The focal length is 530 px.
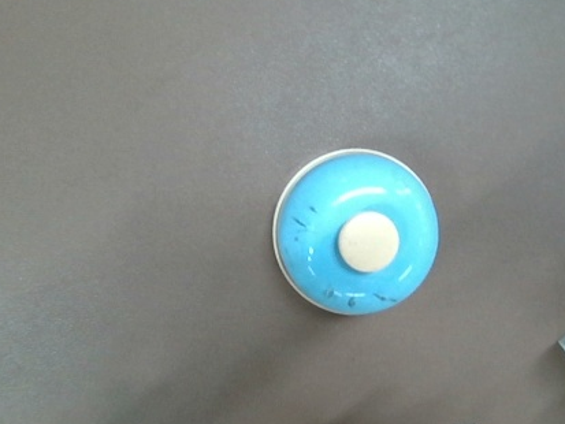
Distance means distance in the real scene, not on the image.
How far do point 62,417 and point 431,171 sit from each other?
0.183m

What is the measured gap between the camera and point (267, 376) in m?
0.218

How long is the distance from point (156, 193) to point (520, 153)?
0.481 feet

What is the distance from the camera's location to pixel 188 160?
214 mm

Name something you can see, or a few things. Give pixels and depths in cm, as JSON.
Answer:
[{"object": "round blue bell", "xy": [356, 233], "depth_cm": 16.9}]

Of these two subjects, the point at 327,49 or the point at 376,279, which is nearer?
the point at 376,279

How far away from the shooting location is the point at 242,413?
21.9 cm

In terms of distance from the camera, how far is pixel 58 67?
0.214 metres

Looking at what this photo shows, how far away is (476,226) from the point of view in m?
0.210

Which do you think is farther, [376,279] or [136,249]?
[136,249]

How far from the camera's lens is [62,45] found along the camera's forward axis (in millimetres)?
213

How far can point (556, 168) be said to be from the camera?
20.7 centimetres

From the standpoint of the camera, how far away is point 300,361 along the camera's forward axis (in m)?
0.217

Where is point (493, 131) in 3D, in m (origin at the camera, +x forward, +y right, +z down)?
(0.208, 0.085, -0.032)

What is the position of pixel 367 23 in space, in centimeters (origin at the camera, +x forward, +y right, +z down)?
(20.8, 3.3, -7.3)

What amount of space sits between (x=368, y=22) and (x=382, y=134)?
0.142ft

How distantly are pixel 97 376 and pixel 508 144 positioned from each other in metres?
0.193
